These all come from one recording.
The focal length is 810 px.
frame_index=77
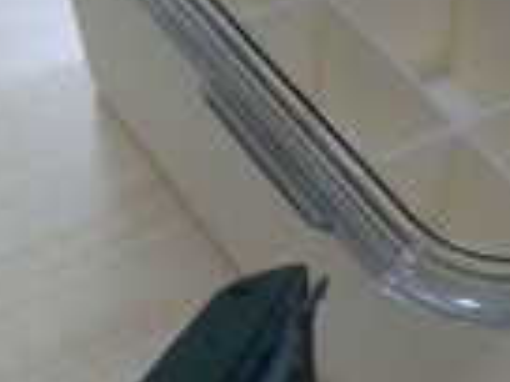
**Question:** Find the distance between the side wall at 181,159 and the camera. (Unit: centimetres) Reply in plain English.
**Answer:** Close to 23.5 cm.

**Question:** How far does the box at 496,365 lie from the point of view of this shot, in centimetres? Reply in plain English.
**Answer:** 15.5 cm, roughly.

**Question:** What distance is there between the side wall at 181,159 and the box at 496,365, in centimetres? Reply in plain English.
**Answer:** Best guess: 11.2 cm.

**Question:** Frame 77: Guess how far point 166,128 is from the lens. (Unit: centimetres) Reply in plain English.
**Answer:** Close to 23.5 cm.

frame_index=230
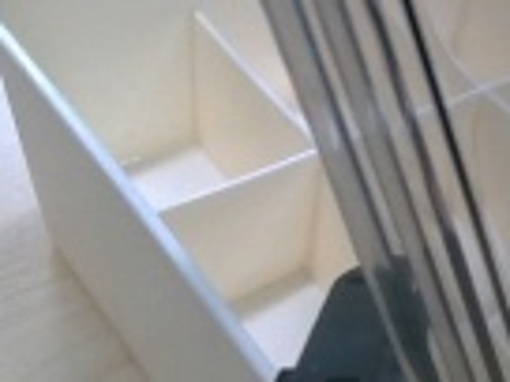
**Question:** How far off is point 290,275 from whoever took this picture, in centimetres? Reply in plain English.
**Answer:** Its depth is about 23.4 cm.

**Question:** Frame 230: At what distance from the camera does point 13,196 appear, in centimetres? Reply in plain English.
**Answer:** The depth is 25.4 cm.

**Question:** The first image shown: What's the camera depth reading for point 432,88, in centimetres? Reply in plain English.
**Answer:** 29.0 cm or so.

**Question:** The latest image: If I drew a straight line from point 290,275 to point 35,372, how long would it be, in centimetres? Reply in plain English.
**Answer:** Around 6.9 cm.

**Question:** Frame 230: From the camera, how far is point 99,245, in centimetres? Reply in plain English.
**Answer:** I'd estimate 19.6 cm.

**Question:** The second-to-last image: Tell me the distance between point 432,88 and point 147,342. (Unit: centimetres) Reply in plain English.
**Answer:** Roughly 13.8 cm.

